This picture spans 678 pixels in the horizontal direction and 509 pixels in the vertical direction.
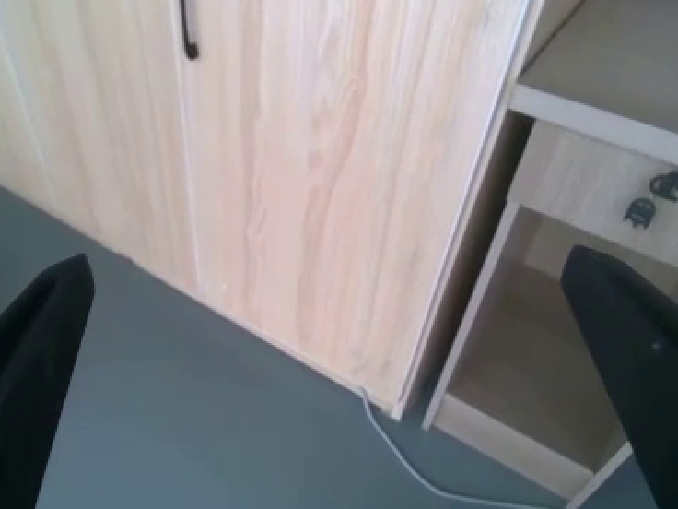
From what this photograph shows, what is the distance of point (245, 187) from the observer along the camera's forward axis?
0.93 m

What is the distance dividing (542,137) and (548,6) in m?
0.13

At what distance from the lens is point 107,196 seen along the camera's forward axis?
1.13 metres

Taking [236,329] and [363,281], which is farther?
[236,329]

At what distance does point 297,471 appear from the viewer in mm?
1045

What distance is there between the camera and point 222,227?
1.02 m

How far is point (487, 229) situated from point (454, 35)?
12.00 inches

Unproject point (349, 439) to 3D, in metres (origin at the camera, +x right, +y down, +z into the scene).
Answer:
(0.016, 0.339, 1.101)

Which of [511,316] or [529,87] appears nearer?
[529,87]

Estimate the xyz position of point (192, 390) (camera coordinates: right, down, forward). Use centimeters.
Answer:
(-27.9, 25.7, 111.6)

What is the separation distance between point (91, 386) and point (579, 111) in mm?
916

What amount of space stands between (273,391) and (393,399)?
22.9 centimetres

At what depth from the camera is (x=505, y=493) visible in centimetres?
108.7

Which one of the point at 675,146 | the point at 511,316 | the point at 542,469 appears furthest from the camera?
the point at 511,316

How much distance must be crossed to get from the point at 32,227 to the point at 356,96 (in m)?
0.90

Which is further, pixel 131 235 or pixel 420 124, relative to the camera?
pixel 131 235

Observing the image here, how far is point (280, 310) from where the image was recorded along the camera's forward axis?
1076mm

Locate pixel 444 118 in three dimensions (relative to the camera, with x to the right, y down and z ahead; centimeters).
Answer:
(11.6, -15.1, 71.8)

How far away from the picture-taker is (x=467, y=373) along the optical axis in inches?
43.36

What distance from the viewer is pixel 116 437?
103.1 centimetres

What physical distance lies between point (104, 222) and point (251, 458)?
0.56 meters

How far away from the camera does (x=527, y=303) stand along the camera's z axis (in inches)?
47.91

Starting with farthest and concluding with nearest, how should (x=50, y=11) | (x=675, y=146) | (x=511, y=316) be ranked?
(x=511, y=316), (x=50, y=11), (x=675, y=146)
